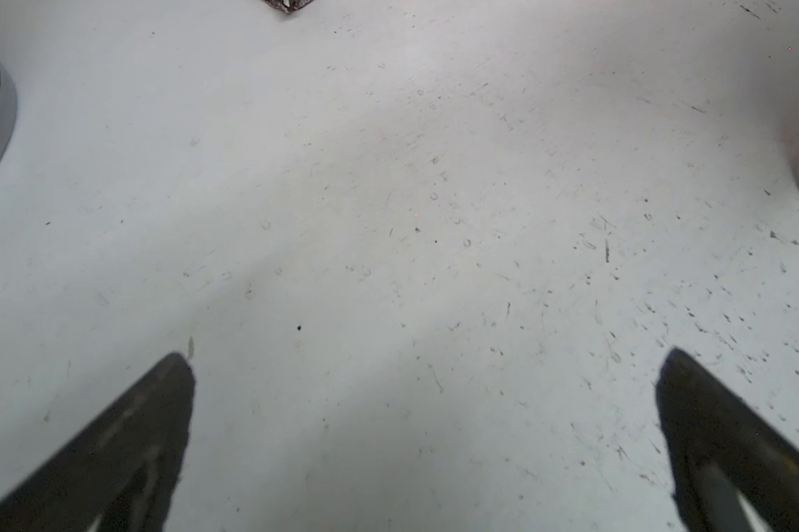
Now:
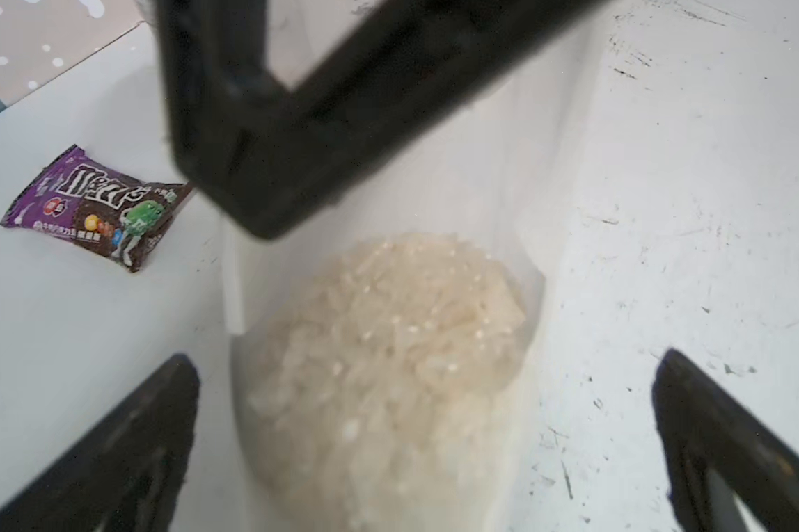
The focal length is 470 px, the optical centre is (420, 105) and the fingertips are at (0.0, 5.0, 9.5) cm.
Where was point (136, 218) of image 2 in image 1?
out of view
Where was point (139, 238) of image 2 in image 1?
out of view
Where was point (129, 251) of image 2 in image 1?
out of view
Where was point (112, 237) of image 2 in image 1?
out of view
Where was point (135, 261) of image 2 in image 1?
[292, 6]
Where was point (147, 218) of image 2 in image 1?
out of view
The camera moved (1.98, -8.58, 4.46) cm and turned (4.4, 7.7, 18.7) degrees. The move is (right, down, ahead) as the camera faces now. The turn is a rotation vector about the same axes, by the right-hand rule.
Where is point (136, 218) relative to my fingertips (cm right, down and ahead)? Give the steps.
In image 1: out of view, so can't triangulate
Estimated depth ~ 28.0 cm
Right of the camera ~ -17.0 cm
Down from the camera ~ 6.4 cm
Offset = (right, down, depth) - fingertips = (-17.0, 6.4, 28.0) - (0.0, 5.0, 9.5) = (-17.0, 1.4, 18.5) cm
Is that point where the fingertips would close? no
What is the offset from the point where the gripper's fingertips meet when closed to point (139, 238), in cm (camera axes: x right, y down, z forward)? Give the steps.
In image 1: out of view, so can't triangulate
Estimated depth ~ 27.3 cm
Right of the camera ~ -16.3 cm
Down from the camera ~ 7.3 cm
Offset = (right, down, depth) - fingertips = (-16.3, 7.3, 27.3) - (0.0, 5.0, 9.5) = (-16.3, 2.3, 17.8) cm
Is that point where the fingertips would close? no
